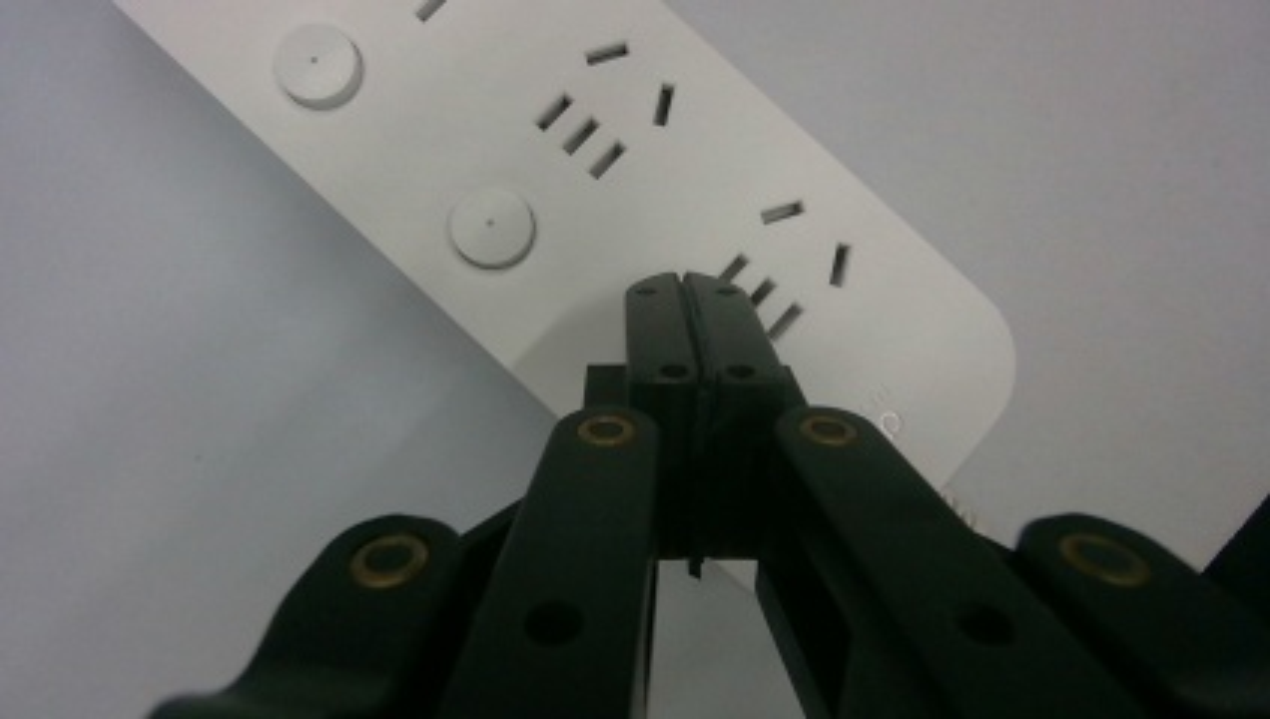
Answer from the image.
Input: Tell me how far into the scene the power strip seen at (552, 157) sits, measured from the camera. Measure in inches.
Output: ~4.5 inches
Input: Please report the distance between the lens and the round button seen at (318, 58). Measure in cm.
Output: ~11.2 centimetres
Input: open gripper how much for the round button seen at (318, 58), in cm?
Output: ~1.6 centimetres
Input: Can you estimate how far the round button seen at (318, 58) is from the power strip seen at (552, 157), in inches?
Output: ~1.7 inches
